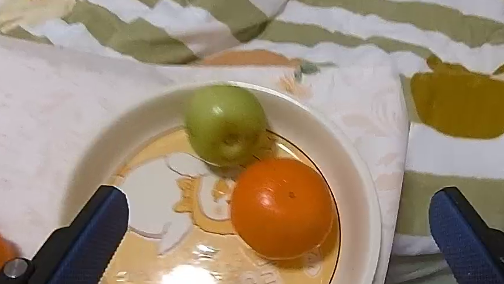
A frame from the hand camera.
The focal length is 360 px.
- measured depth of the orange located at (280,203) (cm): 18.1
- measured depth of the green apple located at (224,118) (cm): 21.5
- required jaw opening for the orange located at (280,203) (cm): 5.7
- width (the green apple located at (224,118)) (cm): 5.1
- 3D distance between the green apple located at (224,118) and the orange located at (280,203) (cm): 6.3
